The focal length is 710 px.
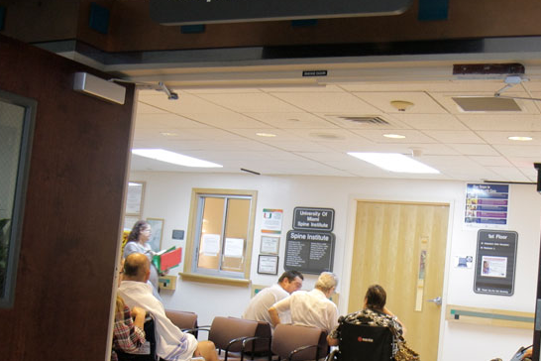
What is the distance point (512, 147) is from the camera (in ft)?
19.2

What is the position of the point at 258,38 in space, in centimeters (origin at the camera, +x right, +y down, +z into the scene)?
(-5, -67, 343)

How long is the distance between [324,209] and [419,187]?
4.28ft

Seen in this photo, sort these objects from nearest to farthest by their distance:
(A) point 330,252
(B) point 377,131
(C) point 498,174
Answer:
(B) point 377,131
(C) point 498,174
(A) point 330,252

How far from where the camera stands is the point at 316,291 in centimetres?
716

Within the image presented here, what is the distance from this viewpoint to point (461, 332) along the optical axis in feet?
26.8

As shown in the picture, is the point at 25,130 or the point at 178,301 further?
the point at 178,301

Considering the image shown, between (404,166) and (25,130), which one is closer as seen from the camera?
(25,130)

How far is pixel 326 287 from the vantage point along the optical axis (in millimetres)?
7161

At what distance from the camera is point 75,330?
365cm

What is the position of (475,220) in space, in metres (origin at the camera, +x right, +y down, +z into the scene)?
(2.46, 0.48, 8.34)

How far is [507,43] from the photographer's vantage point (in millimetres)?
2866

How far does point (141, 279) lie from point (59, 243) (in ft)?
4.93

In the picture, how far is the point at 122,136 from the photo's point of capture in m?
3.92

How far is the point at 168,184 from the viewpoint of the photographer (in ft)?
35.0

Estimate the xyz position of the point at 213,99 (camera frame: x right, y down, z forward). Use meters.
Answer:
(-0.40, -0.57, 5.16)

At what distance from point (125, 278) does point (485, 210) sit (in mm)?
4846

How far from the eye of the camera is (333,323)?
6.84 metres

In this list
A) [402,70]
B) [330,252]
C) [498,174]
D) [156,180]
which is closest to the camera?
[402,70]

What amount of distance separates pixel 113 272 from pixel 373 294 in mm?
3065

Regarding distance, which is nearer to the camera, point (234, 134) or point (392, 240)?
point (234, 134)

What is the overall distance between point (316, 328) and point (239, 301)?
11.2 feet

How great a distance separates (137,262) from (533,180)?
483cm
